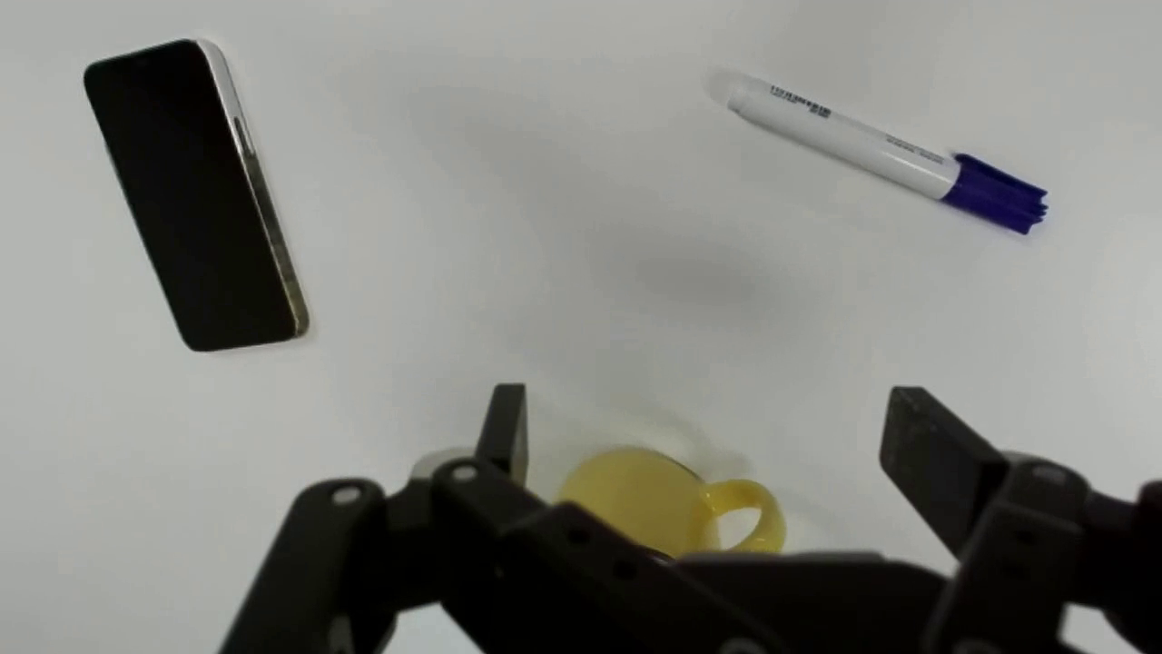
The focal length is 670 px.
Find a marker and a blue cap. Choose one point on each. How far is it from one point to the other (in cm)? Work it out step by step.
Marker: at (958, 180), depth ≈ 27.3 cm
Blue cap: at (990, 193), depth ≈ 27.0 cm
Difference across the image ≈ 1.3 cm
Depth difference = 27.3 − 27.0 = 0.3 cm
Straight-line distance = √(difference across the image² + depth difference²) = √(1.3² + 0.3²) = 1.3 cm
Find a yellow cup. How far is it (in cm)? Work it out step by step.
Location: (631, 484)
Edge pixels: (570, 475), (783, 541)
Size in the image = √((783 − 570)² + (541 − 475)²) = 223 px
Real size ≈ 11.0 cm
Depth = focal length × real size ÷ size in the image = 670 × 11.0 ÷ 223 = 33.0 cm
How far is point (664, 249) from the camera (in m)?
0.309
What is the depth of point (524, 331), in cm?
33.5
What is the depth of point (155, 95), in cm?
32.2
